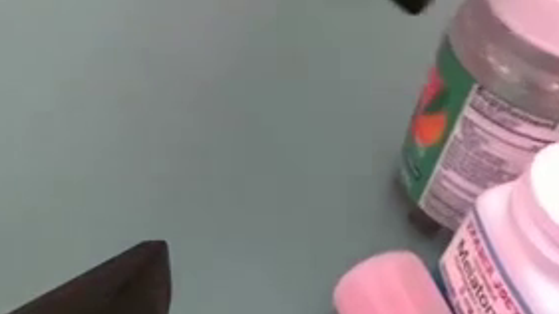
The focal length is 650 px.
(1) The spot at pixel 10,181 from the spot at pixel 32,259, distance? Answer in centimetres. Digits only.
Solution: 3.6
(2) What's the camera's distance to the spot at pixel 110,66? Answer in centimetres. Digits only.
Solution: 29.1
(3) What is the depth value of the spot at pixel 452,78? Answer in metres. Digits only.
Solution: 0.205
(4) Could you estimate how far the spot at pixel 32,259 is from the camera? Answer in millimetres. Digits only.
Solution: 224
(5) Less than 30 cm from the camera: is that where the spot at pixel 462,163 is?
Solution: yes
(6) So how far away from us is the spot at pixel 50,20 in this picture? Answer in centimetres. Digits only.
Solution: 30.5
